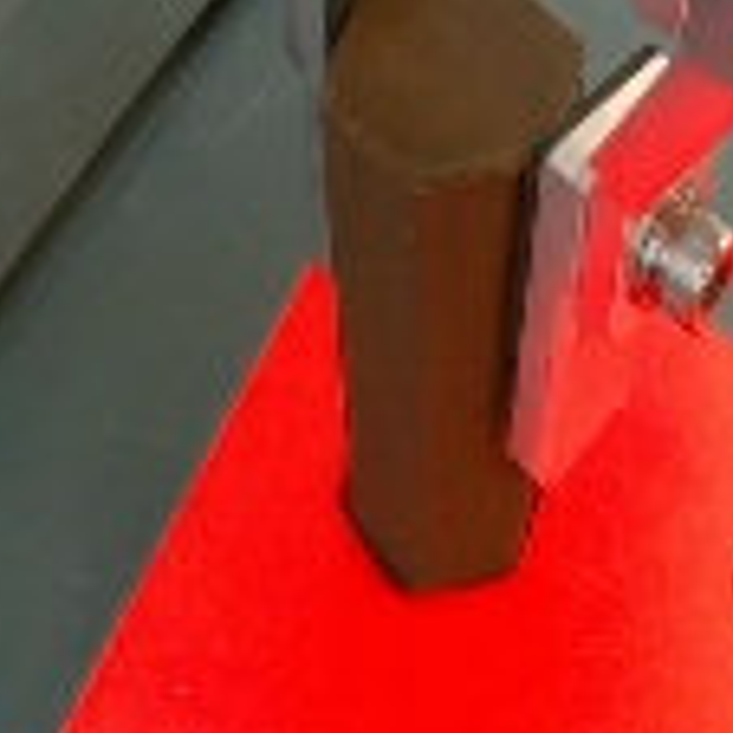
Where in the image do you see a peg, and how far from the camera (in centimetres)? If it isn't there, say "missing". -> (424, 334), 12.9 cm
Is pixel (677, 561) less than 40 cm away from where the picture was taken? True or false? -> True.
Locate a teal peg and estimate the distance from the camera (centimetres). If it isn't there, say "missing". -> missing
